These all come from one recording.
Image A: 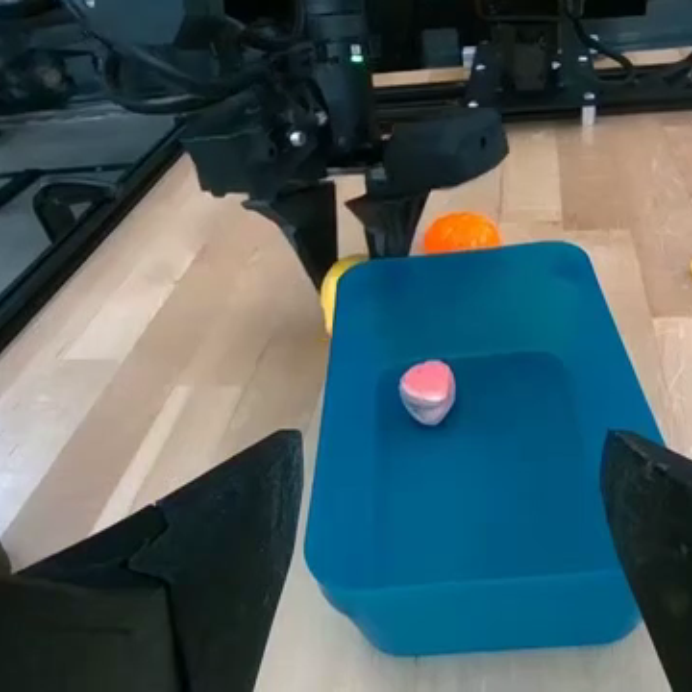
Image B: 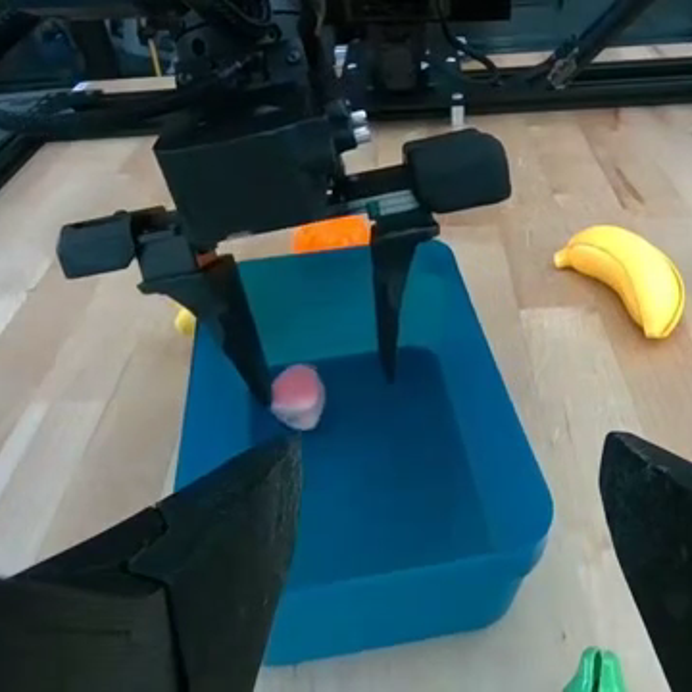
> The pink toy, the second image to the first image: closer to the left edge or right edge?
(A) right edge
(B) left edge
A
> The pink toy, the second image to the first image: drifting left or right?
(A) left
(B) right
B
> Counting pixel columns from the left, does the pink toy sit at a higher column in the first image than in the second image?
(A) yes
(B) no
A
